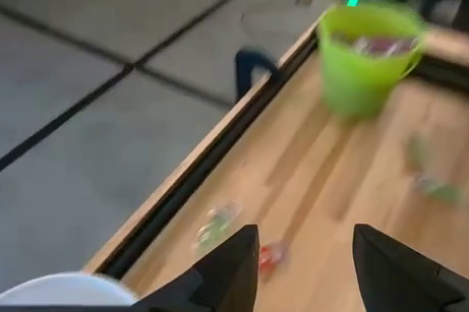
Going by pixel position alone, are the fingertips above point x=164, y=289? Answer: yes
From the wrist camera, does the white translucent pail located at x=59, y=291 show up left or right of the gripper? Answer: left
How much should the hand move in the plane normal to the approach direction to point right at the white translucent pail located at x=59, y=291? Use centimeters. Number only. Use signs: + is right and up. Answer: [-17.3, -10.2]
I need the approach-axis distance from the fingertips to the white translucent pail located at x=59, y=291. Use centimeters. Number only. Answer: 10.2
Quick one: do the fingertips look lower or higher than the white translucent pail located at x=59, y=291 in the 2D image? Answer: higher
